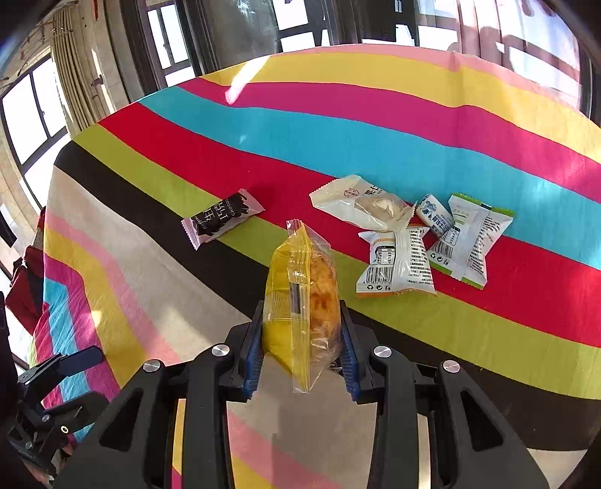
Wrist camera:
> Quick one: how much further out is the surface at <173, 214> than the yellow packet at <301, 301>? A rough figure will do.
~16 centimetres.
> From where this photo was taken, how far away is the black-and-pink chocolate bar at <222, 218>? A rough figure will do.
~21 centimetres.
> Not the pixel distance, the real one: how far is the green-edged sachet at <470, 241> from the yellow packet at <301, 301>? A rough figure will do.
~13 centimetres.
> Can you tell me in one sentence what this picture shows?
A black gripper has its jaws around a clear-and-yellow wrapped, golden-brown baked item, with several small packets lying beyond it on a brightly striped cloth near some windows.
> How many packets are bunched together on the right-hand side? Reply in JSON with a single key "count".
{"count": 4}
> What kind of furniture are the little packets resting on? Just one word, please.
Table
